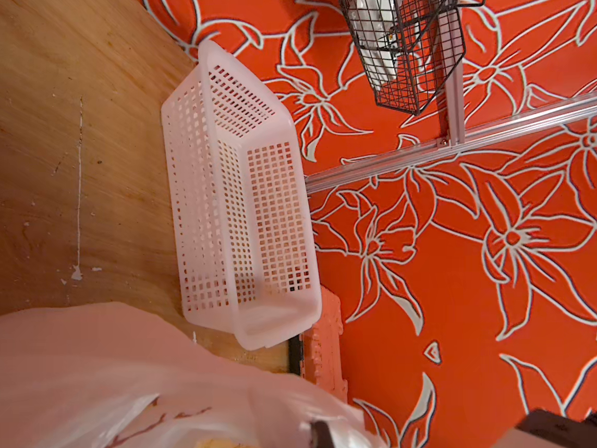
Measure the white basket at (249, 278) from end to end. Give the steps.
Actual size ≈ 34.9 cm
Edge pixels: (224, 51), (256, 348)
Apparent size = √((256 − 224)² + (348 − 51)²) = 299 px
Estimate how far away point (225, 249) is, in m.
0.38
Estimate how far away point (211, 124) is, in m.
0.39
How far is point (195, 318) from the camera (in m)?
0.42
